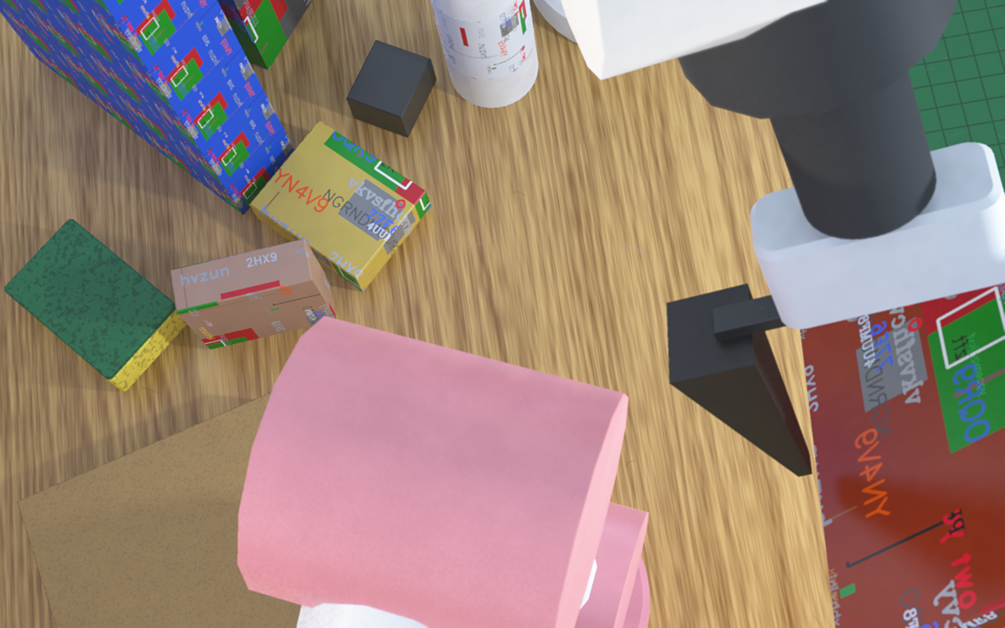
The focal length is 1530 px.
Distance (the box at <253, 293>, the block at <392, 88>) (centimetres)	18
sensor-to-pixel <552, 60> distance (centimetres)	103
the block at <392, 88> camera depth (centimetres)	100
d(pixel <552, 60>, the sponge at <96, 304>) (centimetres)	34
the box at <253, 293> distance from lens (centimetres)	91
